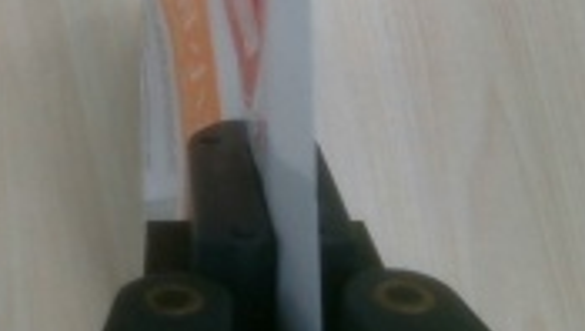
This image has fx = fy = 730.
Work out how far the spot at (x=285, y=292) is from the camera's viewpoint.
roughly 8.3 centimetres

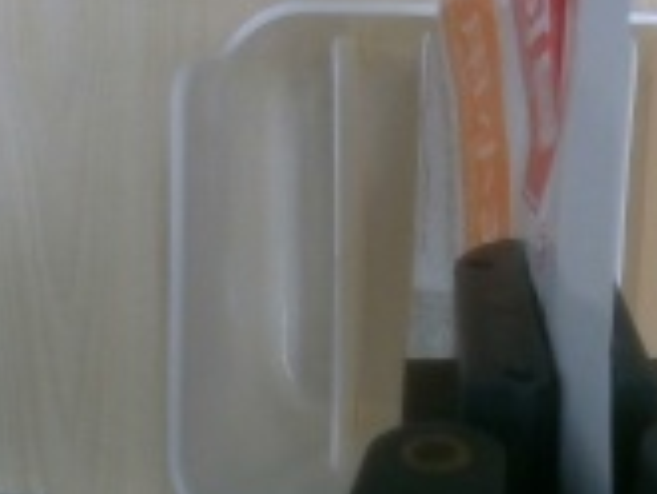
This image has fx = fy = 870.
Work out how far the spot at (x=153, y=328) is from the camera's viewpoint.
roughly 32.1 centimetres

